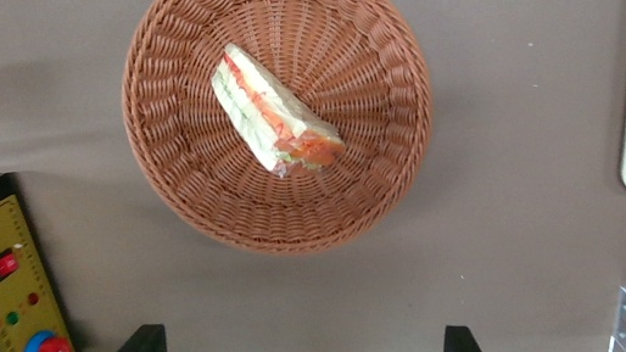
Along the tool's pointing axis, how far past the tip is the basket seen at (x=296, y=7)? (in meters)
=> 0.324
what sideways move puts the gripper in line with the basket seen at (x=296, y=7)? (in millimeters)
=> left 32
